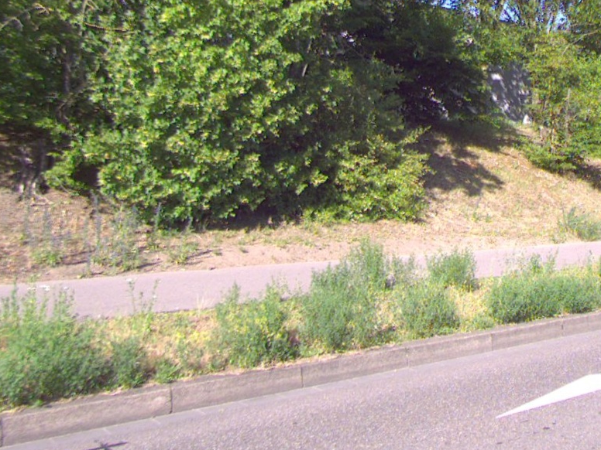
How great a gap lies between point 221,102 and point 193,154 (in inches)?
33.1

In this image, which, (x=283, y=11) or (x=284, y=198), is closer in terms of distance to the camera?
(x=283, y=11)

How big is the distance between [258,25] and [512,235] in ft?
19.2

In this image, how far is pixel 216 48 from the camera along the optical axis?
10067 millimetres

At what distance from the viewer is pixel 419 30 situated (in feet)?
53.6

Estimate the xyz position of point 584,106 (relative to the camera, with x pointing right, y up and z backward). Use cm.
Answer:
(651, 262, -1686)

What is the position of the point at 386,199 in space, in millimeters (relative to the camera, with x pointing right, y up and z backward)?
(1460, 415, -12978)

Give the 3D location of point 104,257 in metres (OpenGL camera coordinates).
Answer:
(-2.26, -0.36, -9.49)

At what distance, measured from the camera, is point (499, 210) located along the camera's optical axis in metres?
14.6

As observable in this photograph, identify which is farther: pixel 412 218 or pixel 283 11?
pixel 412 218

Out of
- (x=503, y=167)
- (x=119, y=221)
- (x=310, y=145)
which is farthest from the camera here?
(x=503, y=167)

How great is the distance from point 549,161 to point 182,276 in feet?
37.8

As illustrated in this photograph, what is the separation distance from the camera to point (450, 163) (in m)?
16.2

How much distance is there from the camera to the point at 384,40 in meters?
17.8

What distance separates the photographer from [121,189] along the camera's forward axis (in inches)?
396

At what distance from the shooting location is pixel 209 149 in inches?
404

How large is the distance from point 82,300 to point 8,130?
18.4 feet

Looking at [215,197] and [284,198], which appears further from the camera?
[284,198]

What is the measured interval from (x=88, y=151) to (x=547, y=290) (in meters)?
5.89

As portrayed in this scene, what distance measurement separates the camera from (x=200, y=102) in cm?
1030

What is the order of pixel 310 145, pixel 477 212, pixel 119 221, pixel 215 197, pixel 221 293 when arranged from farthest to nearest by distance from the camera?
pixel 477 212
pixel 310 145
pixel 215 197
pixel 119 221
pixel 221 293

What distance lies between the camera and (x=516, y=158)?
1763cm

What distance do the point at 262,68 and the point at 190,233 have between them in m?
2.39
